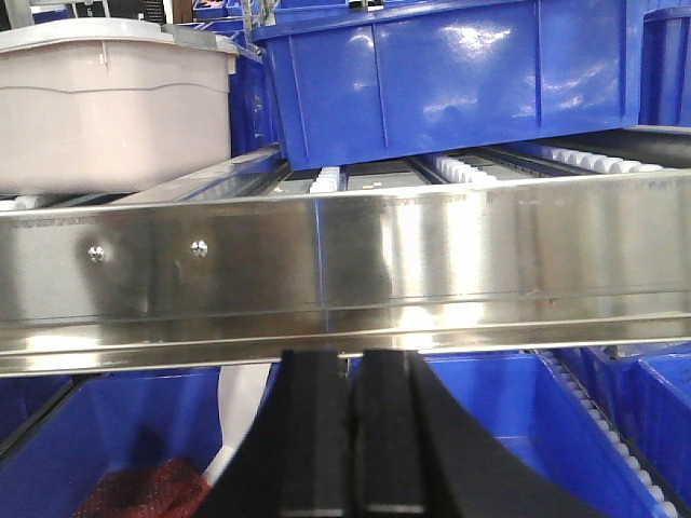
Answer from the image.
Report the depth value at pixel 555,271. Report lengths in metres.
0.301 metres
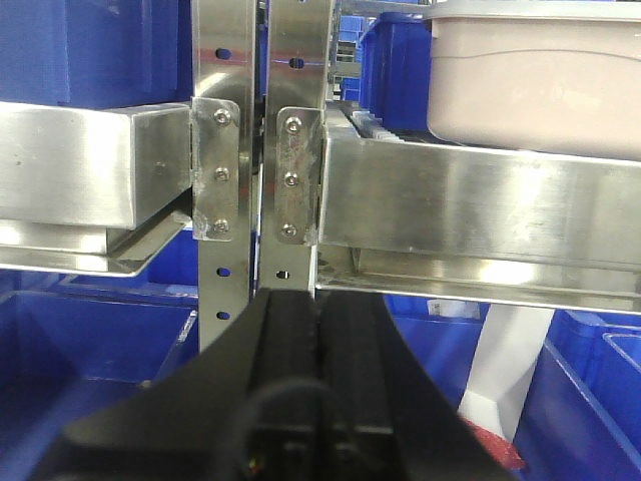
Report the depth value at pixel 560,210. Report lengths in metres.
0.301 metres
